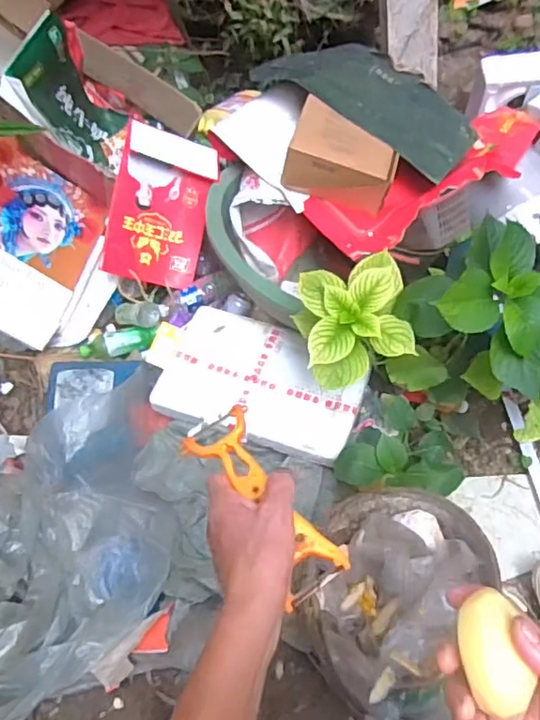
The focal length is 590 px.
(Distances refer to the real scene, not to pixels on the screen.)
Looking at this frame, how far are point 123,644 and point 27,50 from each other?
1.281m

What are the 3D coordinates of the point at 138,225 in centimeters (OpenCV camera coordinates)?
(-31.2, -32.0, 141.1)

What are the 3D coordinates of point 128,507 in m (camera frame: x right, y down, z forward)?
(-0.293, 0.305, 1.245)

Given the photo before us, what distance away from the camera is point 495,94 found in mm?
1555

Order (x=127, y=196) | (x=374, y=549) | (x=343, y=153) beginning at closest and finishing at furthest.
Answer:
(x=374, y=549)
(x=343, y=153)
(x=127, y=196)

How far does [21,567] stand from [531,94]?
5.422ft

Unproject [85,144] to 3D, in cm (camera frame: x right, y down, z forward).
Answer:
(-47.8, -56.3, 154.6)

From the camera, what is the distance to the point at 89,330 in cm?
148.8

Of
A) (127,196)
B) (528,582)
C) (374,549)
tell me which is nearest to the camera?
(374,549)

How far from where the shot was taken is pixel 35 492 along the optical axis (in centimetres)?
124.6

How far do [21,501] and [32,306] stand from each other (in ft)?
1.530

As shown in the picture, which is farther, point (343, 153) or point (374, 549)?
point (343, 153)

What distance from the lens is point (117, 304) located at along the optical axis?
149.9cm

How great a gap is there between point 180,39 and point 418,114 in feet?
2.617

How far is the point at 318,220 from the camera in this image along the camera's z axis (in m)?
1.301

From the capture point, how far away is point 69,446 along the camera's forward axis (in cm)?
121.7

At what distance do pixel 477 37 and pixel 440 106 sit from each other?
2.741 feet

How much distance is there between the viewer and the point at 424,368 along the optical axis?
1155mm

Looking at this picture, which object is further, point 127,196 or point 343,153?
point 127,196

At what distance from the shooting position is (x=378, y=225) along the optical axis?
4.222 ft

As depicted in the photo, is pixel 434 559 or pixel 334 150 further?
pixel 334 150

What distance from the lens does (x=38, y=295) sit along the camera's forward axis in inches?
57.03

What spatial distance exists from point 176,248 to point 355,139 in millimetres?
504
